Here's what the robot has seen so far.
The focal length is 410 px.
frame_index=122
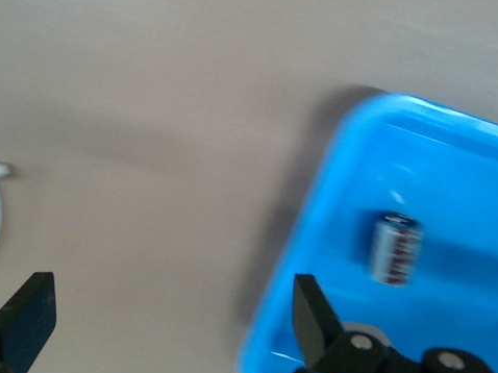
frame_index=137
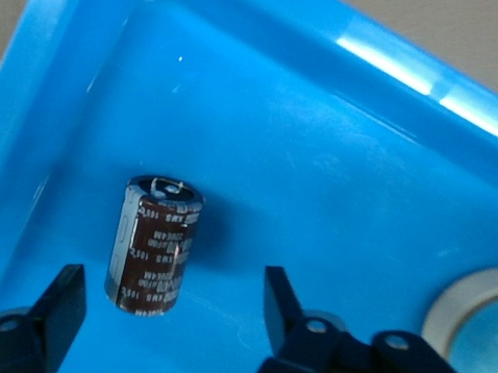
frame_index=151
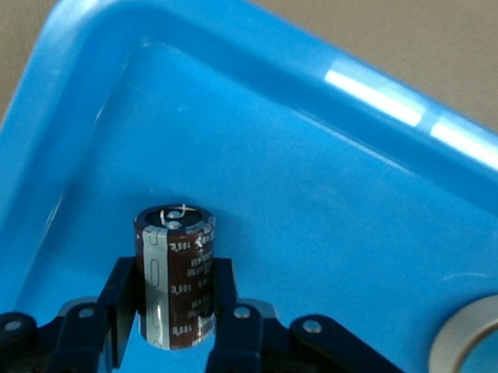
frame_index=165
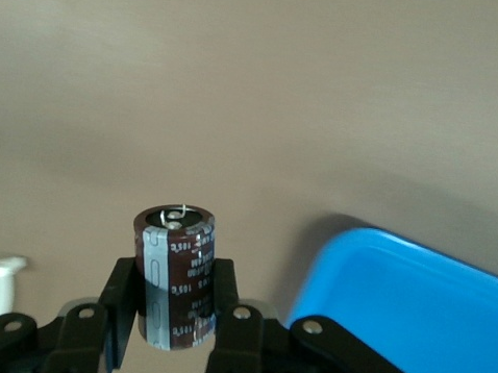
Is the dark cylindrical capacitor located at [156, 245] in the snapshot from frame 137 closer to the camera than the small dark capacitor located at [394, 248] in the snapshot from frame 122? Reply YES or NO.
YES.

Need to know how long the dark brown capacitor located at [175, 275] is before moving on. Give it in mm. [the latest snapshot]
51

